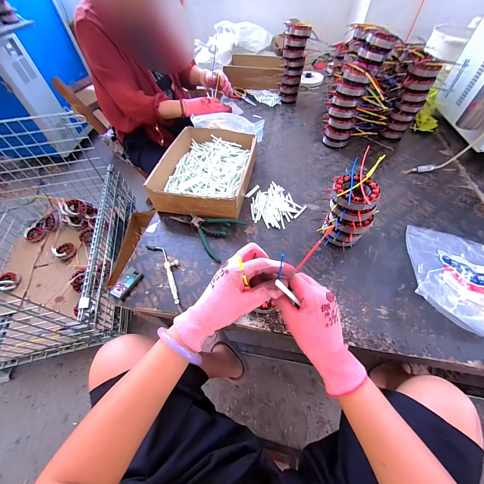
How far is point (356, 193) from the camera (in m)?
0.415
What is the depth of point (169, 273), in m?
0.472
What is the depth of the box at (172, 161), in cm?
63.8
